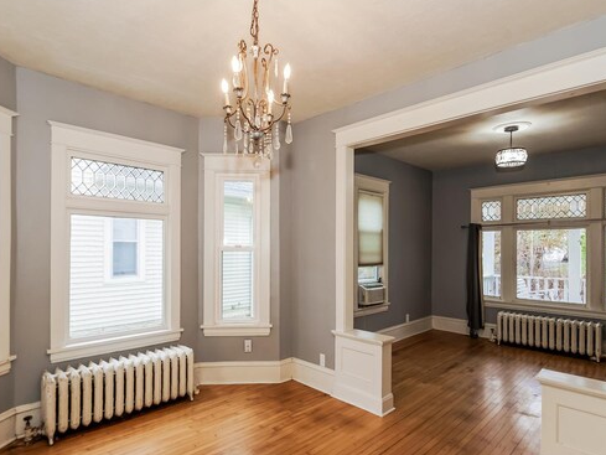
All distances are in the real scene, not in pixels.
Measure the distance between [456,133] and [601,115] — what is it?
1426 millimetres

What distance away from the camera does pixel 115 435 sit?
2872 mm

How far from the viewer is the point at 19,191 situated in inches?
111

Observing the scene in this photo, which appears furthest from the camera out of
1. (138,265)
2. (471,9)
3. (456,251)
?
(456,251)

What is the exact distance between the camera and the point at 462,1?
219 centimetres

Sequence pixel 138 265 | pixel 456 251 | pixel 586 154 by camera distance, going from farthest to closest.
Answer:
pixel 456 251 > pixel 586 154 > pixel 138 265

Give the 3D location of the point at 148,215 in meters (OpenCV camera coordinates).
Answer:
(-1.57, -0.12, 3.57)

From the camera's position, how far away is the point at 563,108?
12.7ft

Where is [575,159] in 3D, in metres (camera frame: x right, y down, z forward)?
(4.03, -1.01, 5.59)

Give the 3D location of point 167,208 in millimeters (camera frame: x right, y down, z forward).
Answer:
(-1424, -194, 3719)

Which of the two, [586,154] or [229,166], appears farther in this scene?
[586,154]

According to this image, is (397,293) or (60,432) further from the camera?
(397,293)

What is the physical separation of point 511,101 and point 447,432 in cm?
268

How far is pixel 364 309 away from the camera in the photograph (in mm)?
5378

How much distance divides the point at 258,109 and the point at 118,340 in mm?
2630

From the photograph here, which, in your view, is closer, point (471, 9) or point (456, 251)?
point (471, 9)

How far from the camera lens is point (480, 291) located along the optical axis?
626cm

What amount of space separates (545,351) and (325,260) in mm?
3953

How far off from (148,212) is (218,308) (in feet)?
4.21

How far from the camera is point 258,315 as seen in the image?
4.05 metres

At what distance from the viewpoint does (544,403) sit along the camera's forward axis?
254 cm

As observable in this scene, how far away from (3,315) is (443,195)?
21.7ft

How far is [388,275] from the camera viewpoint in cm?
586
